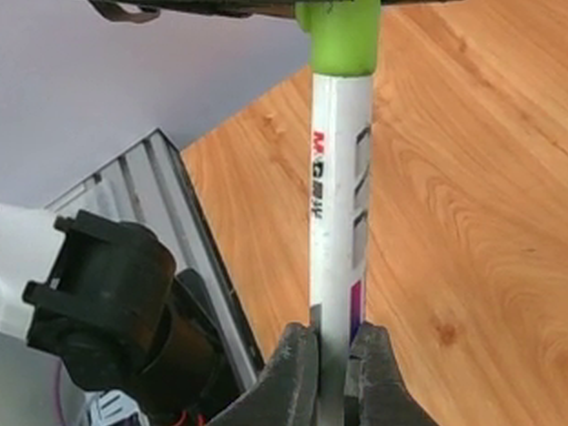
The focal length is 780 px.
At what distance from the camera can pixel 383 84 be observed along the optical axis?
2.179 ft

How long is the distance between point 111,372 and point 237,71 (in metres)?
0.397

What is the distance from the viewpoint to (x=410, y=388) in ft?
1.533

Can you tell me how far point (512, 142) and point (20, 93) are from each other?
44.4 centimetres

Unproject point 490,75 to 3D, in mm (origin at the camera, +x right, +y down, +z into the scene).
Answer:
(163, -107, 602)

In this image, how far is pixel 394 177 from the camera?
588 mm

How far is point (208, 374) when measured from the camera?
528 mm

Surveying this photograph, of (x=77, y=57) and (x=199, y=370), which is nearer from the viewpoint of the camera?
(x=199, y=370)

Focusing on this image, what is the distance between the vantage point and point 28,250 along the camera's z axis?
17.72 inches

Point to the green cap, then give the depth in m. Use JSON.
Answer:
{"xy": [344, 30], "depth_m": 0.125}

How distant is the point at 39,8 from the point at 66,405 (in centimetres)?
33.4

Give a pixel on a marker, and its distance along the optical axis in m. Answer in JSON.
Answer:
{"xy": [335, 248], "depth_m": 0.135}

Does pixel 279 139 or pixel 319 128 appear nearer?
pixel 319 128

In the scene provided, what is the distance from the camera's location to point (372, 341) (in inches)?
5.18

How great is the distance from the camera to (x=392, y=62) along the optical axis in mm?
677

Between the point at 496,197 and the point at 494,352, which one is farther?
the point at 496,197

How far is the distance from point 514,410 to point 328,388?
0.349 meters

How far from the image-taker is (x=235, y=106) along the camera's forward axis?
80.3cm

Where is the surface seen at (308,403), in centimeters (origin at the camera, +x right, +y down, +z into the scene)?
(0.3, 2.5, 10.2)
